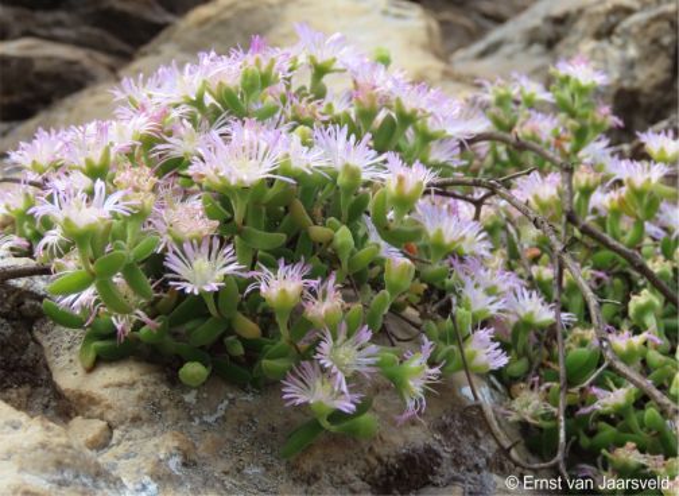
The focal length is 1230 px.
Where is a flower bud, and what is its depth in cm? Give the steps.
Pixel: (344, 244)
Endpoints: (342, 225), (344, 267)
Size in the image = sqrt((344 - 342)**2 + (267 - 225)**2) = 42 px
True size ~ 1.3 cm
Distance = focal length * true size / size in the image = 1230 * 1.3 / 42 = 38.1 cm
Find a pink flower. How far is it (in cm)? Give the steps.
Pixel: (315, 390)
Endpoints: (286, 378), (356, 403)
Size in the image = sqrt((356 - 286)**2 + (403 - 378)**2) = 74 px
True size ~ 2.2 cm
Distance = focal length * true size / size in the image = 1230 * 2.2 / 74 = 36.6 cm
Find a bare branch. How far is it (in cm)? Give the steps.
Pixel: (493, 419)
Endpoints: (451, 318), (527, 469)
Size in the image = sqrt((527 - 451)**2 + (469 - 318)**2) = 169 px
True size ~ 5.5 cm
Distance = focal length * true size / size in the image = 1230 * 5.5 / 169 = 40.0 cm
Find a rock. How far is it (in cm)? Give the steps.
Pixel: (89, 433)
Endpoints: (69, 426), (109, 440)
Size in the image = sqrt((109 - 69)**2 + (440 - 426)**2) = 42 px
True size ~ 1.3 cm
Distance = focal length * true size / size in the image = 1230 * 1.3 / 42 = 38.1 cm
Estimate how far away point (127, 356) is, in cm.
38.6
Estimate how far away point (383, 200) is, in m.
0.383
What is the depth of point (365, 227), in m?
0.403
